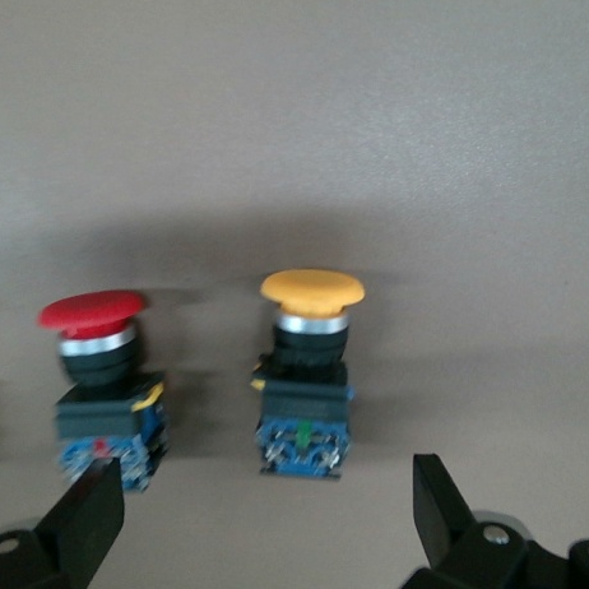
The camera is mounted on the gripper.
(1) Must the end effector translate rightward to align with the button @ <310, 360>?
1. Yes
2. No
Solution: 1. Yes
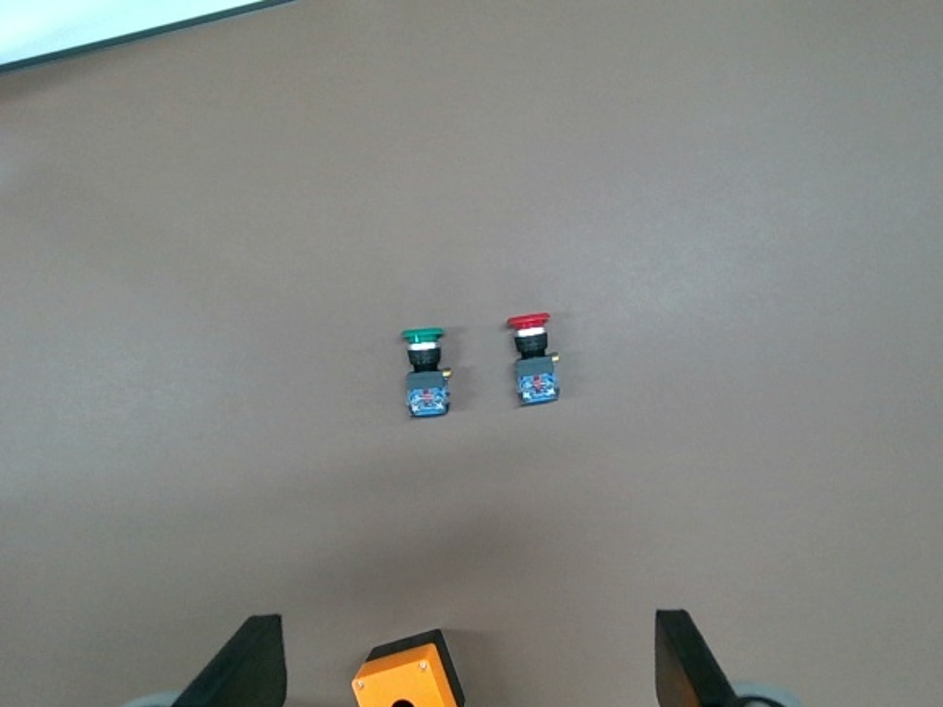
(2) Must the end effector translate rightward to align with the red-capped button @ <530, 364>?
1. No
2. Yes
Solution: 2. Yes
